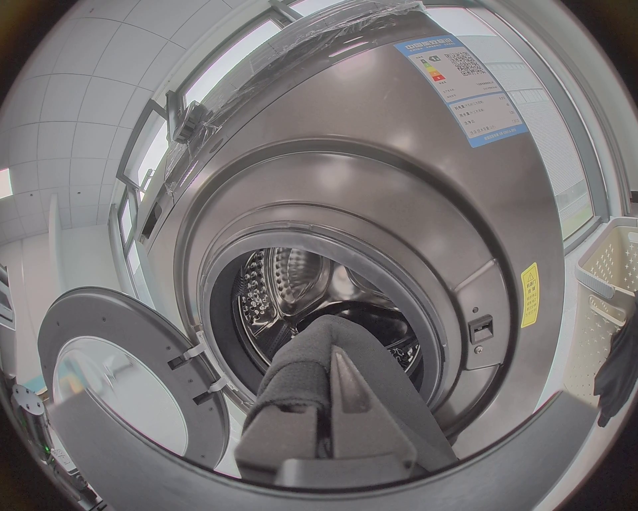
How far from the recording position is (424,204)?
0.349ft

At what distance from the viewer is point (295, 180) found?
0.455ft

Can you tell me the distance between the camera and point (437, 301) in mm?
114

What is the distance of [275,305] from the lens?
53.4cm

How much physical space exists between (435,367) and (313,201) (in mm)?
180

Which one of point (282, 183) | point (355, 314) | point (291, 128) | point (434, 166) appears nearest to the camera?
point (434, 166)

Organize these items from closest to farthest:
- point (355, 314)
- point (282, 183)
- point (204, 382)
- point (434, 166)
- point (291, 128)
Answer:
point (434, 166), point (291, 128), point (282, 183), point (204, 382), point (355, 314)

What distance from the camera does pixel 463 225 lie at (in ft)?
0.32

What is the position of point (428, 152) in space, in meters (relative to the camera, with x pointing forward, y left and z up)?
(0.092, -0.072, 0.069)

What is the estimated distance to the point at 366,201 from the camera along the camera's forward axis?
0.12 meters

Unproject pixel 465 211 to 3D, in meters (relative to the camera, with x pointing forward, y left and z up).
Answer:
(0.094, -0.100, 0.030)

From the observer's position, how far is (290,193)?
143 millimetres

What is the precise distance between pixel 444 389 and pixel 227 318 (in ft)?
1.01

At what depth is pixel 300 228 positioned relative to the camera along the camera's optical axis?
139 millimetres

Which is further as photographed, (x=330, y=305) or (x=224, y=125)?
(x=330, y=305)

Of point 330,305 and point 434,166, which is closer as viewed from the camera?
point 434,166

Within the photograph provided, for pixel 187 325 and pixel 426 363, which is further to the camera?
pixel 187 325

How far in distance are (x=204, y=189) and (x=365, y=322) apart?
0.47 meters

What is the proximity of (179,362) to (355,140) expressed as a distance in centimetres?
37.9

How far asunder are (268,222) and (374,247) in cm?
9.5

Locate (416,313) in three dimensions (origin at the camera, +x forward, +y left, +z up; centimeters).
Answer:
(11.8, -7.4, -4.4)

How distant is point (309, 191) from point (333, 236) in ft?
0.14

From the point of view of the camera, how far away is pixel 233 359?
247 millimetres
